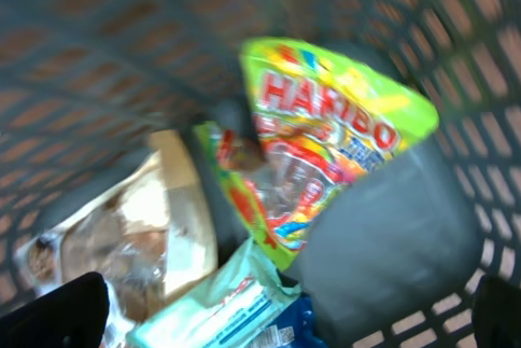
from the fingertips, is the grey slatted bin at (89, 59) under 7.2 inches away
yep
from the fingertips, is the colourful packet at (286, 344) under 10 inches away
yep
